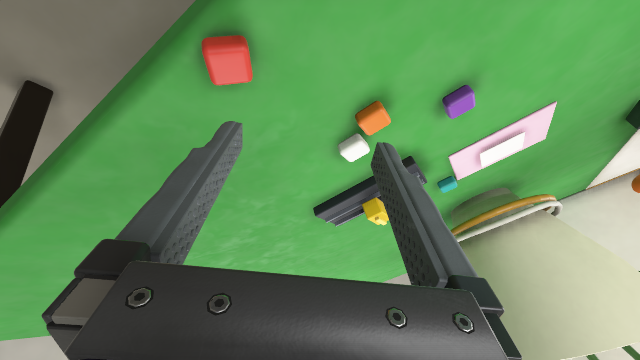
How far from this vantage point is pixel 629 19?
29.2cm

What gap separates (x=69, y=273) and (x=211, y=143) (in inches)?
19.63

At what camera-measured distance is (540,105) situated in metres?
0.391

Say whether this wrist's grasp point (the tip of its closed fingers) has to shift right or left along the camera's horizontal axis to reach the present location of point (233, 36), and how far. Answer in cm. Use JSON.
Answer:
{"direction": "left", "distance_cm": 5.5}

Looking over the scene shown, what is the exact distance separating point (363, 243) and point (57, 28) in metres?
1.063

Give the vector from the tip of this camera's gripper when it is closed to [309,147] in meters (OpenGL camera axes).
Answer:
(-0.006, 0.018, -0.163)

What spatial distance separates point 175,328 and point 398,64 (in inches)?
10.68

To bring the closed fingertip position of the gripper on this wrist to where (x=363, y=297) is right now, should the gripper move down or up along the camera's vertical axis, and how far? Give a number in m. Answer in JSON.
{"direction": "down", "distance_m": 0.048}

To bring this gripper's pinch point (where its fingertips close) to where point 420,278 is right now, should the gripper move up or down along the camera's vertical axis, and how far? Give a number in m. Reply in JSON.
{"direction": "down", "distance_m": 0.055}

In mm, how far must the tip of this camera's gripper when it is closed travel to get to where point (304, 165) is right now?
193

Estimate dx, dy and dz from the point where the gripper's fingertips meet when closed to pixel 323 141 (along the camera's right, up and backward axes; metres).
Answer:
(0.011, 0.025, -0.161)

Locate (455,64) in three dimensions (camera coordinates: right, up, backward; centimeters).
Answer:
(14.0, 11.9, -27.9)

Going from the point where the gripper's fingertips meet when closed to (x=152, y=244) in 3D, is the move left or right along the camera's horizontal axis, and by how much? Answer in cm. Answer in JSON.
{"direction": "left", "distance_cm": 4.1}

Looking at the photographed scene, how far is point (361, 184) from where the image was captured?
1.434 feet

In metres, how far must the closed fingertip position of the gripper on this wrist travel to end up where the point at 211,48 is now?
0.098

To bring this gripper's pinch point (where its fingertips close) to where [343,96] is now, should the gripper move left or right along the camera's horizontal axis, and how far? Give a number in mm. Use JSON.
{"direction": "right", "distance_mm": 30}

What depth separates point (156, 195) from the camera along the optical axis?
0.307ft

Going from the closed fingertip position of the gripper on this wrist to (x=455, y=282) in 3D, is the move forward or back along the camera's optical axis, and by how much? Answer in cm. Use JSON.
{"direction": "back", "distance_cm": 8.7}

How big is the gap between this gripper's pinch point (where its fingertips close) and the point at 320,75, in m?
0.109

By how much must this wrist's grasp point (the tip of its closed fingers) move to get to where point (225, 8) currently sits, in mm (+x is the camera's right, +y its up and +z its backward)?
(-57, 94, -16)
